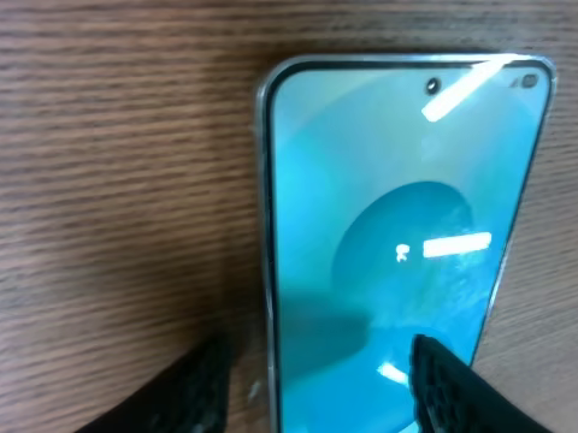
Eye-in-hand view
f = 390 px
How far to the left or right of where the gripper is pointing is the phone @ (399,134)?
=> 16 millimeters to the right, roughly.
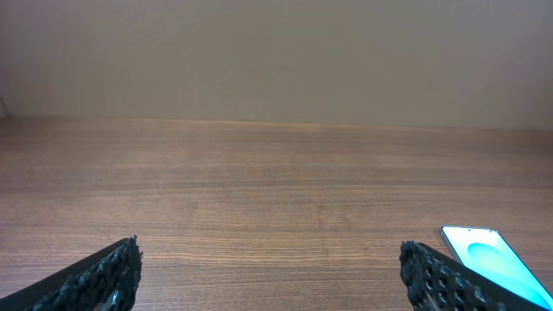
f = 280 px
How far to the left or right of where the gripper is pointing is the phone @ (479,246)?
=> 236 millimeters to the right, roughly.
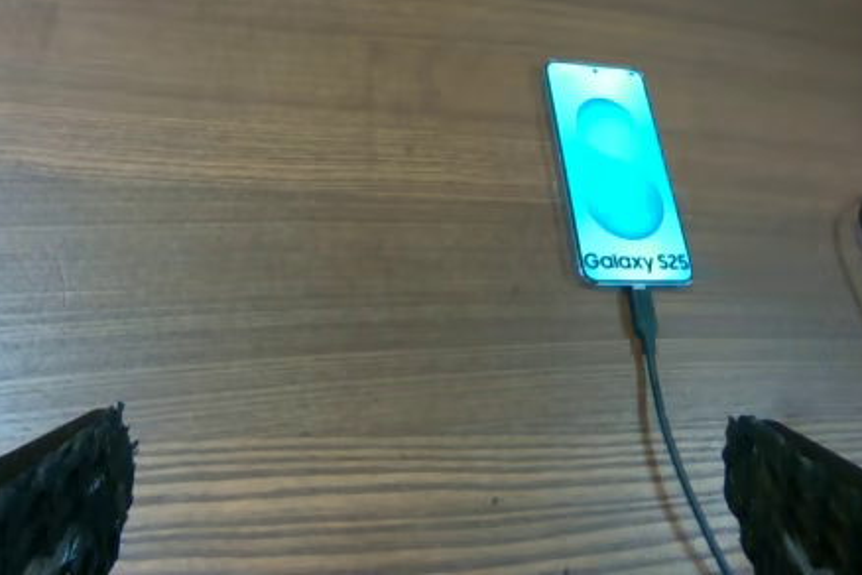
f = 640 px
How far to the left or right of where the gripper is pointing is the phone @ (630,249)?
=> 104 millimeters to the right, roughly.
